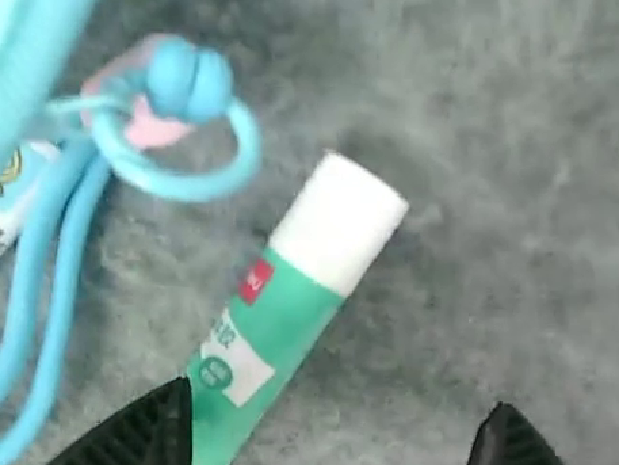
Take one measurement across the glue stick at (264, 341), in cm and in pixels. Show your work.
Real size ≈ 2.1 cm
Opposite edges: (222, 313), (299, 365)
Apparent size = √((299 - 222)² + (365 - 313)²) = 93 px
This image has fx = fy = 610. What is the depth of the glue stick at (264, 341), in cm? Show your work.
Distance = focal length × real size / apparent size = 610 × 2.1 / 93 = 13.8 cm
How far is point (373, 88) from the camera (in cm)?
13.0
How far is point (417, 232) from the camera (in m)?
0.136
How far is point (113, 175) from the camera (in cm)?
13.6
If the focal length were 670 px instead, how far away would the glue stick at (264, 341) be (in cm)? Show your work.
Distance = focal length × real size / apparent size = 670 × 2.1 / 93 = 15.1 cm
